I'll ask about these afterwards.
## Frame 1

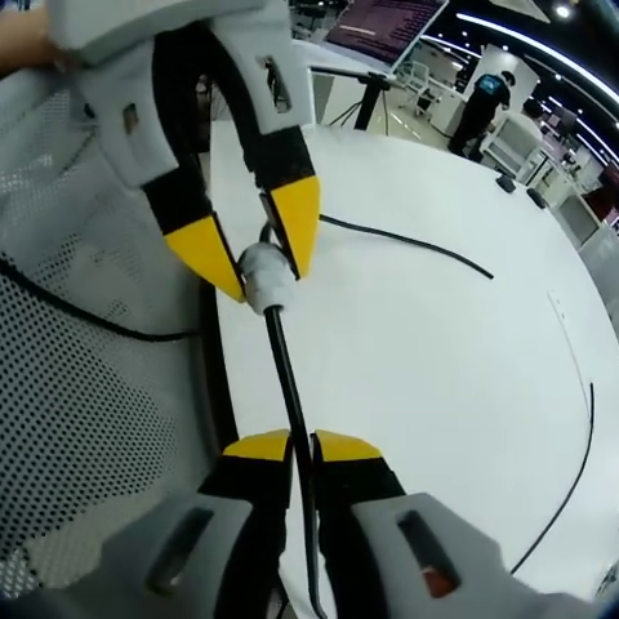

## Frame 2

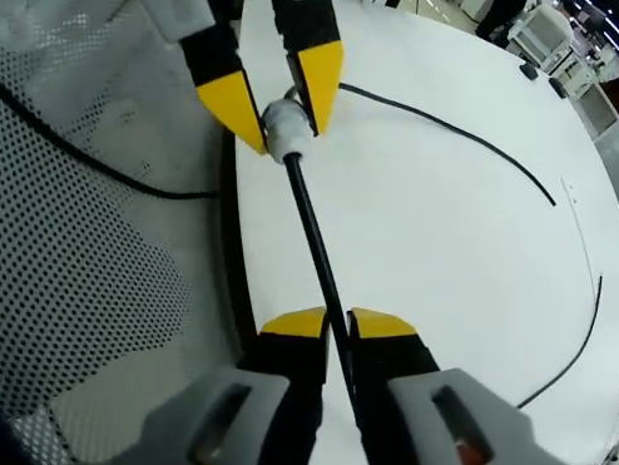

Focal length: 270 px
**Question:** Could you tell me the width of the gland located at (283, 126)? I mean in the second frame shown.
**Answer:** Roughly 0.8 in

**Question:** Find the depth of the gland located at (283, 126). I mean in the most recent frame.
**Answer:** Roughly 4.3 in

